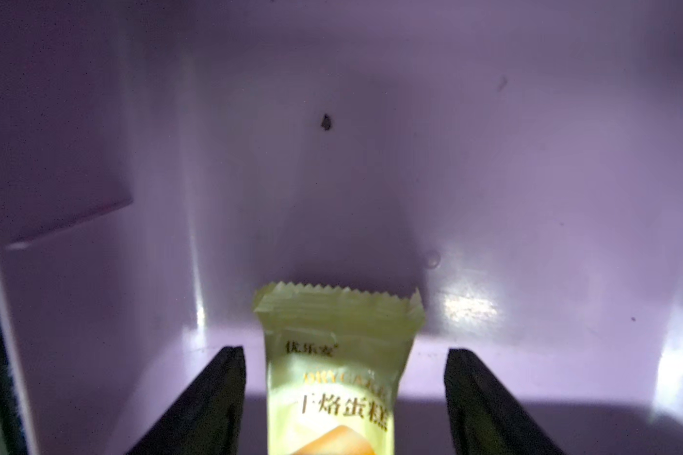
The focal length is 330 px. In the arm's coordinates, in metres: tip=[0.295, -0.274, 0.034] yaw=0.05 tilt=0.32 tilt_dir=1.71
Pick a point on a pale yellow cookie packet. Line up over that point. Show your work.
Pale yellow cookie packet: at (334, 385)
Where the gripper would land: (347, 362)
Gap right in the image ≈ -0.003 m
Gap up in the image ≈ -0.008 m
Image right, in the arm's axes = (cos(yaw), sin(yaw)) = (cos(0.05), sin(0.05)) = (0.999, 0.050)
Image up, in the arm's axes = (-sin(yaw), cos(yaw)) = (-0.050, 0.999)
Move = gap right * image right + gap up * image up = -0.003 * (0.999, 0.050) + (-0.008) * (-0.050, 0.999) = (-0.003, -0.008) m
Goal = tip + move = (0.295, -0.274) + (-0.003, -0.008) = (0.292, -0.282) m
Distance to move = sqrt((-0.003)^2 + (-0.008)^2) = 0.009 m
Already lined up (within 0.02 m)? 0.009 < 0.02, so yes
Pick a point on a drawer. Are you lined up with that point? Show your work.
Drawer: at (540, 153)
Where the gripper would land: (347, 362)
Gap right in the image ≈ 0.062 m
Gap up in the image ≈ 0.058 m
Image right, in the arm's axes = (cos(yaw), sin(yaw)) = (cos(0.05), sin(0.05)) = (0.999, 0.050)
Image up, in the arm's axes = (-sin(yaw), cos(yaw)) = (-0.050, 0.999)
Move = gap right * image right + gap up * image up = 0.062 * (0.999, 0.050) + 0.058 * (-0.050, 0.999) = (0.059, 0.061) m
Goal = tip + move = (0.295, -0.274) + (0.059, 0.061) = (0.354, -0.213) m
Distance to move = sqrt(0.059^2 + 0.061^2) = 0.085 m
Lined up (within 0.02 m)? 0.085 >= 0.02, so no
